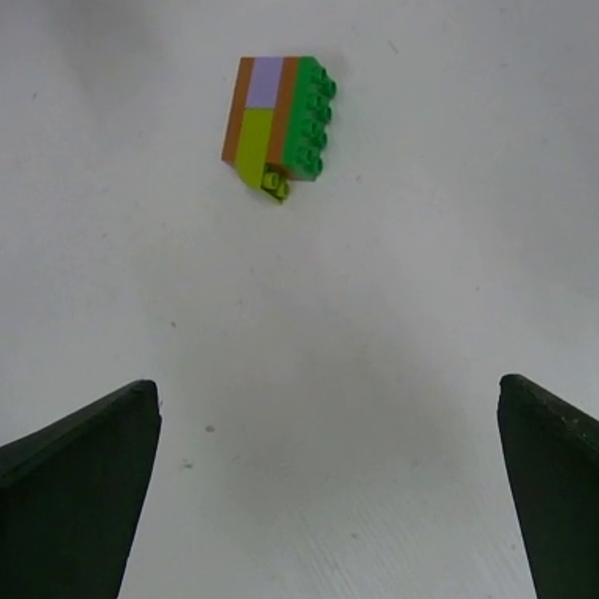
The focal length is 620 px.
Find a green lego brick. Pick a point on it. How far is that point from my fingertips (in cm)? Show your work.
Where the fingertips would meet: at (327, 391), depth ≈ 14.9 cm
Green lego brick: at (306, 142), depth ≈ 35.2 cm
Forward = object depth - fingertip depth = 35.2 - 14.9 = 20.3 cm
Right of the fingertips ≈ -1.9 cm
Down from the fingertips ≈ -11.6 cm
Straight-line distance = sqrt(forward^2 + right^2 + down^2) = sqrt(20.3^2 + (-1.9)^2 + (-11.6)^2) = 23.5 cm
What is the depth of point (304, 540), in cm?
34.5
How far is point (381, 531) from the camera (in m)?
0.332
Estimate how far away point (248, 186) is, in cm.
35.1
